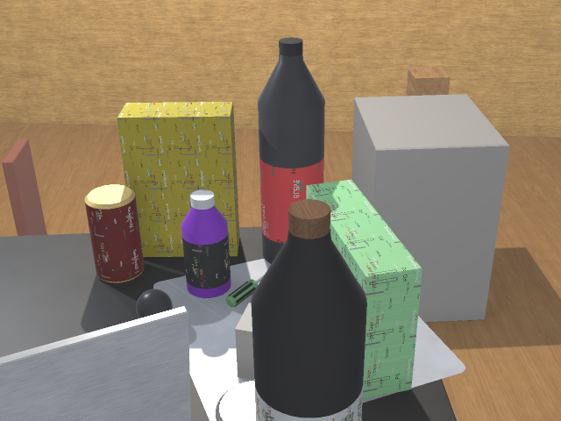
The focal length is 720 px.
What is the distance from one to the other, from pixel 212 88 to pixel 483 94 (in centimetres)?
143.2

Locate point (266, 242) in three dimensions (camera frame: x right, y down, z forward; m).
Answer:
(-0.020, 0.045, 1.017)

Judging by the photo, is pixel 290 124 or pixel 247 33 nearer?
pixel 290 124

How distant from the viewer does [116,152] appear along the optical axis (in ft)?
12.24

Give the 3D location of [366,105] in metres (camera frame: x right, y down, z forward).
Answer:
(0.292, -0.354, 2.436)

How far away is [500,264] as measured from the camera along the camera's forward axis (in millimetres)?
2735

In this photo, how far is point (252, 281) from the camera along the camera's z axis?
37.71 inches

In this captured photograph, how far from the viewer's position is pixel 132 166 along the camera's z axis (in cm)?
97.6

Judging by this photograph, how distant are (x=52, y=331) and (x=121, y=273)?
125mm

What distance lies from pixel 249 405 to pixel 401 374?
0.17m

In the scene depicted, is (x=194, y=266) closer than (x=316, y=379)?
No

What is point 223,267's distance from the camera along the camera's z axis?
942mm

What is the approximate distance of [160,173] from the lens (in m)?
0.98

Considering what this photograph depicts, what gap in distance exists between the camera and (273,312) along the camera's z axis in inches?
20.40

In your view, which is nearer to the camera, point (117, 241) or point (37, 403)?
point (37, 403)

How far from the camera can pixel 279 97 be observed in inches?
35.64

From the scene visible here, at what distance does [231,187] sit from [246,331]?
26.7 cm

